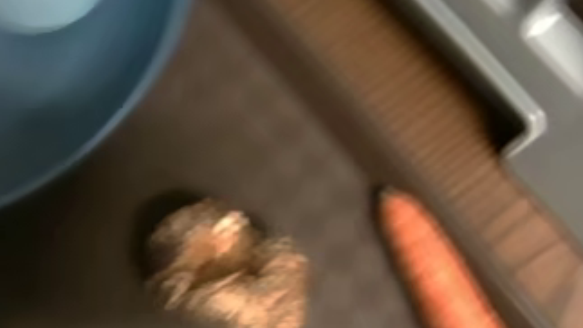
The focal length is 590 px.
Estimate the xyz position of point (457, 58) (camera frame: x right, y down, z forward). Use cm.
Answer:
(6.7, -4.3, 24.9)

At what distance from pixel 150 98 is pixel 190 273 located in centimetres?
7.7

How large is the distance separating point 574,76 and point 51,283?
0.655 ft

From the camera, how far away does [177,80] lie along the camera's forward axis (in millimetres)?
241

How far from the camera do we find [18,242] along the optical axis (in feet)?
0.687

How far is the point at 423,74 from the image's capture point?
0.875ft

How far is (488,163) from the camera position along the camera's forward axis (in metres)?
0.262

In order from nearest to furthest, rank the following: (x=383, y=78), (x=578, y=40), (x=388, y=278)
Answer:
(x=578, y=40)
(x=388, y=278)
(x=383, y=78)

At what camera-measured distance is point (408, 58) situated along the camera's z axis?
26.8 cm

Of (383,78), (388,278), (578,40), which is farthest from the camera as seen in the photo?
(383,78)

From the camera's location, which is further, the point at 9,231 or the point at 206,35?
the point at 206,35

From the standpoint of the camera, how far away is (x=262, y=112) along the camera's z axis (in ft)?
0.803

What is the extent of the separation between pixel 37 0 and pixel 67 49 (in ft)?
0.086

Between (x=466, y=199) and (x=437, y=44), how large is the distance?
67mm

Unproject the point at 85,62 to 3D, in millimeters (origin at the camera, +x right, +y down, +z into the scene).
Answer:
(-81, -40, 227)

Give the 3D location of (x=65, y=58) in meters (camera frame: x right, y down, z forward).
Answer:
(-0.090, -0.042, 0.229)

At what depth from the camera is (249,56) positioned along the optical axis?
251 mm

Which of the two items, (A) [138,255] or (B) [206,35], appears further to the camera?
(B) [206,35]

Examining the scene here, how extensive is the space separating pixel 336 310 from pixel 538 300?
0.287 ft

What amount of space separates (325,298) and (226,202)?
0.054 metres

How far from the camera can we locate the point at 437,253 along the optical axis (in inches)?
8.76

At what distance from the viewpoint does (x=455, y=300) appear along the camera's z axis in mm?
217
